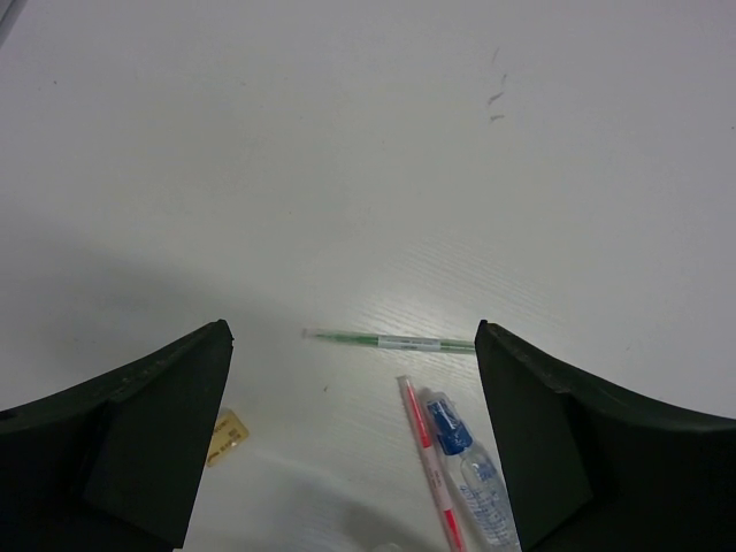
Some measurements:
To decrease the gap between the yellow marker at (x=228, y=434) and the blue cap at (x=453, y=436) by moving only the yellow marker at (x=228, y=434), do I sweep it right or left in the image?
Right
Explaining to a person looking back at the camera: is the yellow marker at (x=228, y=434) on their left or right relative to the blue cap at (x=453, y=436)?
Right
